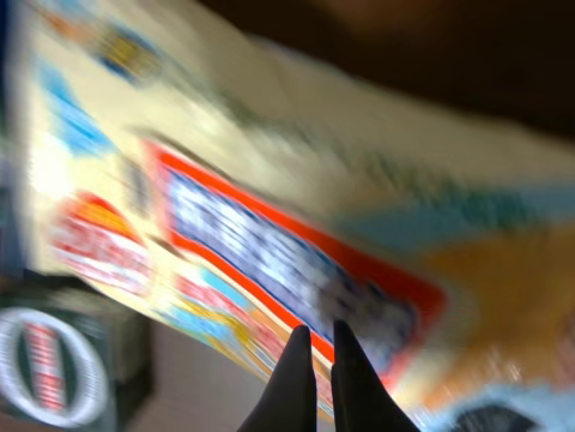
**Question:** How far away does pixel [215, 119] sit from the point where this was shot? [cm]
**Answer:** About 9 cm

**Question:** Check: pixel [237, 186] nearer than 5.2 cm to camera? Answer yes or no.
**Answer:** No

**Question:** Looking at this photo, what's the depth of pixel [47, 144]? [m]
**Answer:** About 0.13 m

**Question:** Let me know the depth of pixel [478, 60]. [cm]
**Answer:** About 12 cm

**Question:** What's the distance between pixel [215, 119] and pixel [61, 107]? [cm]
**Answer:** About 6 cm

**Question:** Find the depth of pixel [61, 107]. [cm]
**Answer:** About 12 cm

